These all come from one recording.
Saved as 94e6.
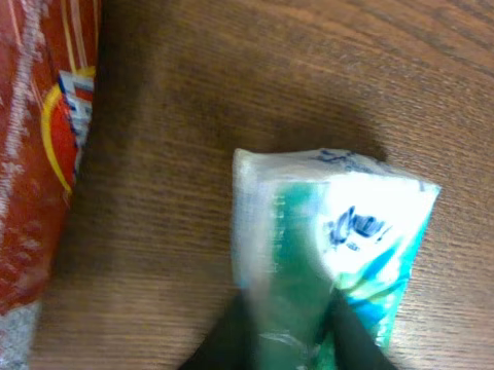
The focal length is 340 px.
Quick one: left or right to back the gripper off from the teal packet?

Left.

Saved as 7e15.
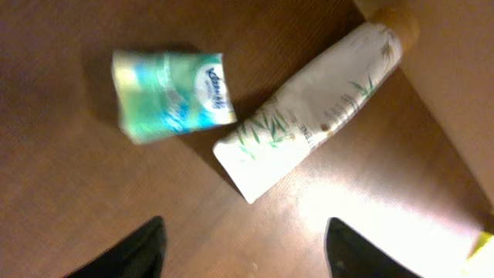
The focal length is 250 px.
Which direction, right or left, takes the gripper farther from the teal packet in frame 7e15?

Right.

